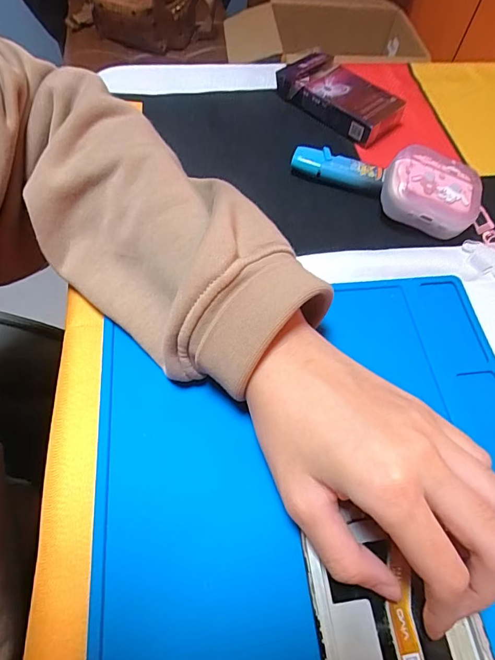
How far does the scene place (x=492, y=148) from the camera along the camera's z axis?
1.258 feet

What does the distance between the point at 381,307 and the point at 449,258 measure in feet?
0.23

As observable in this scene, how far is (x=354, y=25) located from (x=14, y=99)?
862mm

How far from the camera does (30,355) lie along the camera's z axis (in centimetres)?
43.4

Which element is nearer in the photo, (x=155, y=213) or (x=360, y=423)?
(x=360, y=423)

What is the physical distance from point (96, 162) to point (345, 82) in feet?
0.79

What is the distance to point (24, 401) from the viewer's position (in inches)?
17.65

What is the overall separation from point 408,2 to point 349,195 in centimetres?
111.4

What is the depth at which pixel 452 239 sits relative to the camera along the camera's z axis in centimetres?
29.0

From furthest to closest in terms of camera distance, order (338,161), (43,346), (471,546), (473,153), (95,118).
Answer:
(43,346) → (473,153) → (338,161) → (95,118) → (471,546)

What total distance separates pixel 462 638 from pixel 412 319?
16.0 cm

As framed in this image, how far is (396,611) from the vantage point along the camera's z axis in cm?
17.9

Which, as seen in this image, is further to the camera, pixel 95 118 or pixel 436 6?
pixel 436 6

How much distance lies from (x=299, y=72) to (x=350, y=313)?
22.8cm

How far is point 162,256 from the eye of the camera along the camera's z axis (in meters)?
0.22

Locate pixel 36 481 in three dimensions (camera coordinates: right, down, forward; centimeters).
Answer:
(-24.2, 17.4, 47.4)

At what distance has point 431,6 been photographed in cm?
108.4

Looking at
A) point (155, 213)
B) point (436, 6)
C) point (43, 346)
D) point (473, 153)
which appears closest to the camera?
point (155, 213)

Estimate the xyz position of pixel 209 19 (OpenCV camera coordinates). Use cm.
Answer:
(-9.0, -72.5, 96.3)

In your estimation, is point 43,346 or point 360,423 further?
point 43,346

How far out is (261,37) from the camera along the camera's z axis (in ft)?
3.11

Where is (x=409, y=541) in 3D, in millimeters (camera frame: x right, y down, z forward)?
(59, 77, 150)

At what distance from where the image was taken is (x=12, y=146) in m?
0.23
